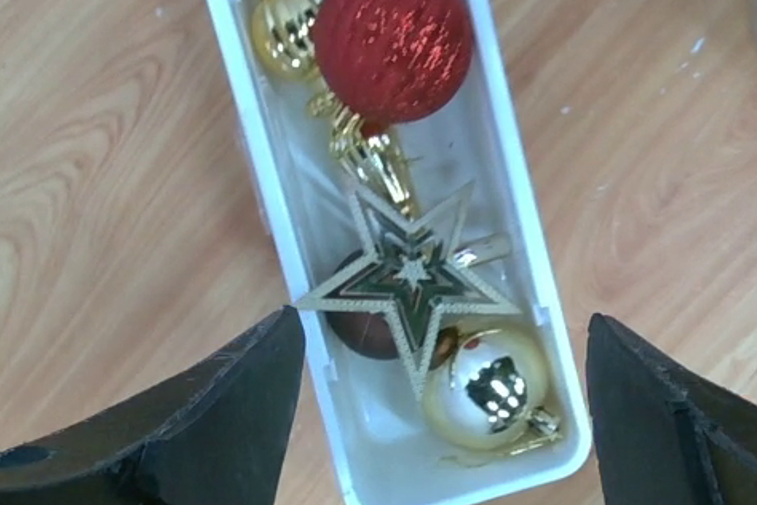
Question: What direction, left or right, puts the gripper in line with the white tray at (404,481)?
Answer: left

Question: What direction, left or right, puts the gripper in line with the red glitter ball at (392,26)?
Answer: left

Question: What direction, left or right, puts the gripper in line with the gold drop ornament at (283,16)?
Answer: left

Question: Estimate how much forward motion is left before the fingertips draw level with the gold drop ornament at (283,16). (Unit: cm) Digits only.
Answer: 15.6

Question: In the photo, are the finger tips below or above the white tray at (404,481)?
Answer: above

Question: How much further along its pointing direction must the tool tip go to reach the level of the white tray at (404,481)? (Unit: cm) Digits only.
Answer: 2.4

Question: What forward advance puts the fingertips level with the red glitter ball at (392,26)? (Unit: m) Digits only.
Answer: 0.124

